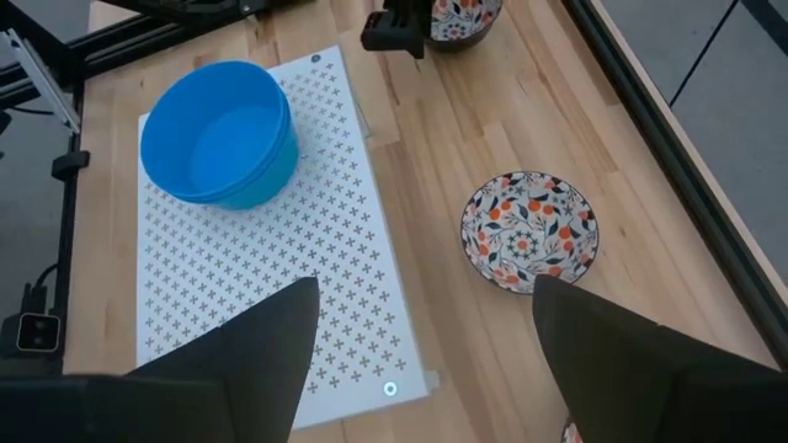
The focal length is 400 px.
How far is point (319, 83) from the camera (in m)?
0.374
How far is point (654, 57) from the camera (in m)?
1.400
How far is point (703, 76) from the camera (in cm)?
134.2
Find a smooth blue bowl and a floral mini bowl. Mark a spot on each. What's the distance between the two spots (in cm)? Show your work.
Smooth blue bowl: at (219, 143), depth: about 34.8 cm
Floral mini bowl: at (530, 229), depth: about 41.2 cm
Gap in the image plane: about 30.3 cm
Depth gap = 41.2 - 34.8 = 6.4 cm
Distance = sqrt(gap in the image plane^2 + depth gap^2) = sqrt(30.3^2 + 6.4^2) = 31.0 cm
